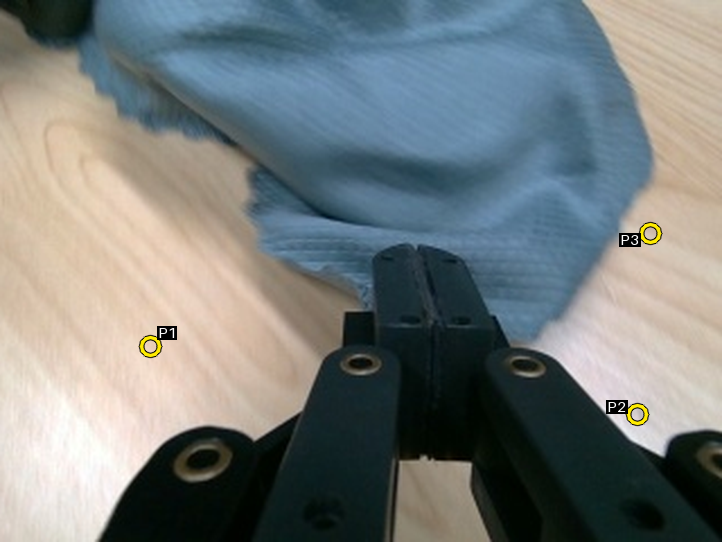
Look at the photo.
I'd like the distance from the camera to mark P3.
I'd say 14.8 centimetres.

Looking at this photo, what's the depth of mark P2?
It's roughly 12.5 centimetres from the lens.

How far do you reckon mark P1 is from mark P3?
~15.1 centimetres

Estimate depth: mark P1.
That's 13.4 centimetres.

